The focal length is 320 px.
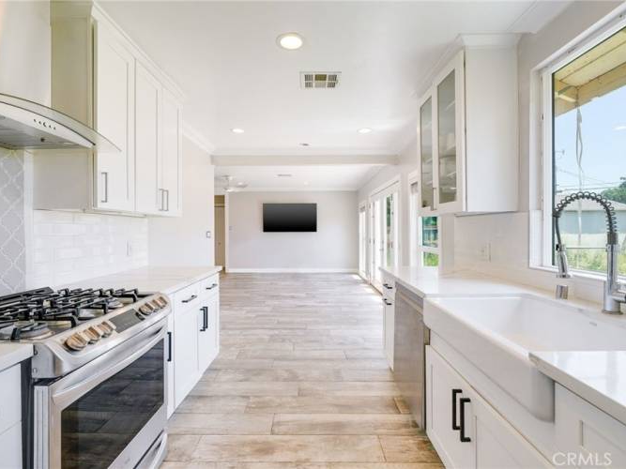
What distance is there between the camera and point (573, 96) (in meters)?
1.78

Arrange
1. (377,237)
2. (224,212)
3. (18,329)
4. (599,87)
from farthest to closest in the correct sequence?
(224,212) > (377,237) > (599,87) > (18,329)

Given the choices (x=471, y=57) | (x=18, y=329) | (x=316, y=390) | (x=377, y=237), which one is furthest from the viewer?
(x=377, y=237)

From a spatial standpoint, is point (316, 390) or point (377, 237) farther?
point (377, 237)

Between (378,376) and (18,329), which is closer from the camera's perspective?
(18,329)

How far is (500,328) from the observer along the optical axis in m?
1.68

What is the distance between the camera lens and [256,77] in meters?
2.59

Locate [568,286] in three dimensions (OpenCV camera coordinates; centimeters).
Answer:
(127, 26, 161)

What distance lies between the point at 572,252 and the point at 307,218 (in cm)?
780

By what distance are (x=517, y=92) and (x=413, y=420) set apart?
2.22 meters

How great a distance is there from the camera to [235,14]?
6.03 feet

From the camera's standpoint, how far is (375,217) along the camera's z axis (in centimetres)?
722

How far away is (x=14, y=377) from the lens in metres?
0.93

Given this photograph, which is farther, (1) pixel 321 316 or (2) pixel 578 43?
(1) pixel 321 316

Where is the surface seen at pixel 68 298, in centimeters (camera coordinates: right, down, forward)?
(-116, 31, 153)

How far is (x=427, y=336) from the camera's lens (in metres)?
1.74

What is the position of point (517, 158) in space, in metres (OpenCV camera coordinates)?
(1.31, -0.48, 2.07)

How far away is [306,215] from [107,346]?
826cm

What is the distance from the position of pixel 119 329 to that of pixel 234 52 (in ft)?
6.21

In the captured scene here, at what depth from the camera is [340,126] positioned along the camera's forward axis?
12.5 ft

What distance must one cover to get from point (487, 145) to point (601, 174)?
623 millimetres

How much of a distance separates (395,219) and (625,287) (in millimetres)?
4032

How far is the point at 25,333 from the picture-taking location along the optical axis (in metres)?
1.02
